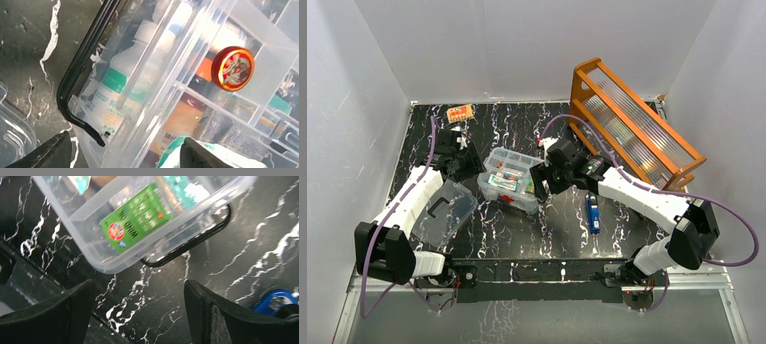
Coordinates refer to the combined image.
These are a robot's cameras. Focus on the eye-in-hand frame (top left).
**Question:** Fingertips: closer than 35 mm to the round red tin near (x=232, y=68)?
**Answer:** no

